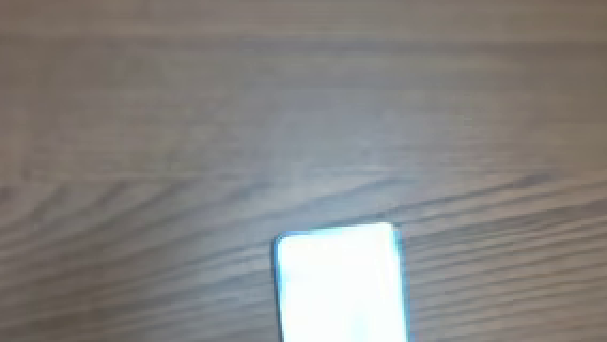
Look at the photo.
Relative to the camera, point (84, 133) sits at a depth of 0.42 meters.
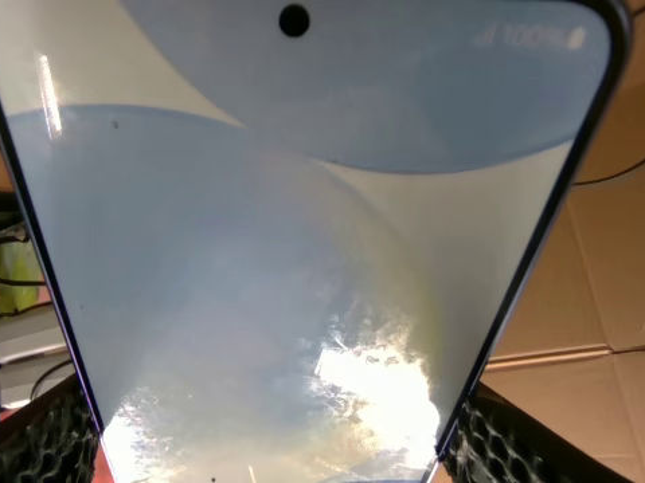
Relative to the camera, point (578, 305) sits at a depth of 0.85 meters.
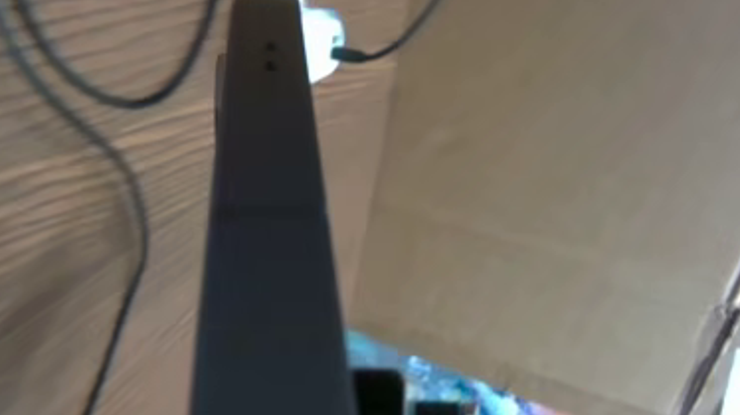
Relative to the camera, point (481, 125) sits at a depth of 0.81 meters.
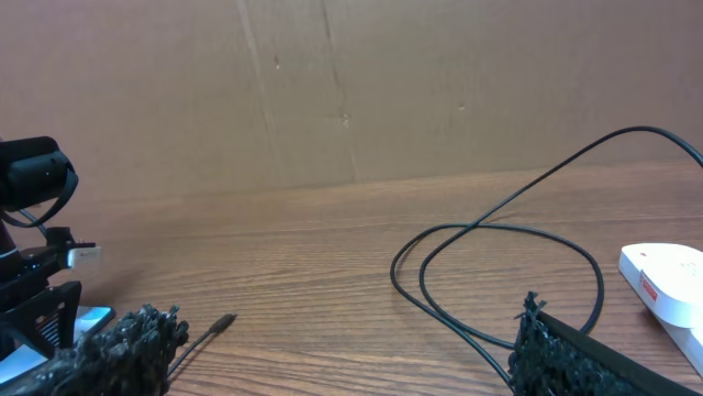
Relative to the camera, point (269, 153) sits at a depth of 0.68 meters.
